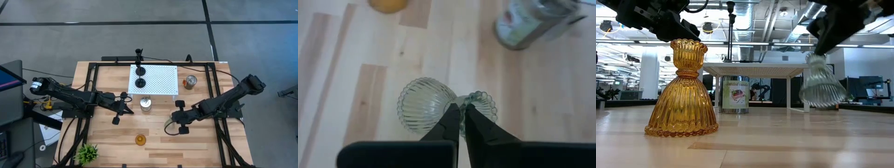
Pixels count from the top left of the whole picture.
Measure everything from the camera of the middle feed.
**Tell me the distance from the viewpoint to the spot at pixel (568, 89).**
Roughly 26.2 centimeters.

**Which is at a greater distance from the camera, the spot at pixel (542, 9) or the spot at pixel (378, 88)?**
The spot at pixel (378, 88).

**What is the depth value of the spot at pixel (467, 81)?**
Roughly 23.9 centimeters.

**In three-dimensional space, how far apart are the spot at pixel (467, 81) and the spot at pixel (378, 88)?**
Roughly 13.3 centimeters.

**How much distance separates the camera from the spot at pixel (445, 21)?**
Roughly 25.9 centimeters.

